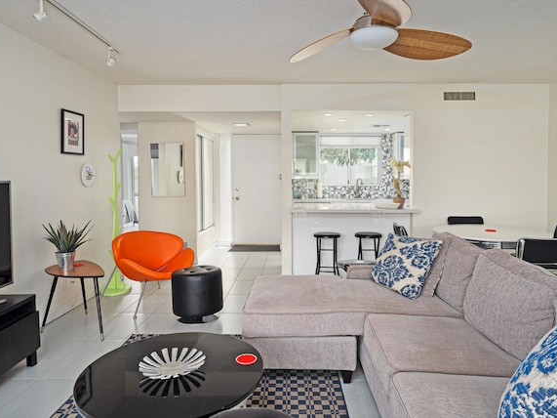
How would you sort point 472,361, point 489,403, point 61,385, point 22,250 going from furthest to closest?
point 22,250 > point 61,385 > point 472,361 > point 489,403

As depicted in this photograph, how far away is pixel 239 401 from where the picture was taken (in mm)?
1738

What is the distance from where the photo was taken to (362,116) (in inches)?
239

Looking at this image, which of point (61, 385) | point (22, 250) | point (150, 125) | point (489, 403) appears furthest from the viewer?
point (150, 125)

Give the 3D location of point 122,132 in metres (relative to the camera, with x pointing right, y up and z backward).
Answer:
(-2.93, 1.44, -8.03)

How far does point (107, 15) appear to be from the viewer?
3.08 meters

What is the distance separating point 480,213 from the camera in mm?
5339

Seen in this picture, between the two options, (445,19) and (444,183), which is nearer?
(445,19)

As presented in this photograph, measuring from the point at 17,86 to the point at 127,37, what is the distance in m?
0.98

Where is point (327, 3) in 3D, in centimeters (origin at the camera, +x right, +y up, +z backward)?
(33, 138, -287)

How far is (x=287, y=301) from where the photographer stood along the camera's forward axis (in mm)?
2880

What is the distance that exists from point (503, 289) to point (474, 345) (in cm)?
32

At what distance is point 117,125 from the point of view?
546 centimetres

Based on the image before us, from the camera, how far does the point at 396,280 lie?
10.1 feet

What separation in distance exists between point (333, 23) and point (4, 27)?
8.39 ft

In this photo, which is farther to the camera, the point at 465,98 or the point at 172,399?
the point at 465,98

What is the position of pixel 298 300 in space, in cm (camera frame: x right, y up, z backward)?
(13, -62, -289)

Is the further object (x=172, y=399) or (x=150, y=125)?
(x=150, y=125)

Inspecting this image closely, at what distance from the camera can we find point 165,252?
462cm

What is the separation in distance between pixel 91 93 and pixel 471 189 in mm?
4673

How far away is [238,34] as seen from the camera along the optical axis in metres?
3.48

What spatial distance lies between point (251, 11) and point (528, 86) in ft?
13.1

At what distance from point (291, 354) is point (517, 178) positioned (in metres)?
4.12
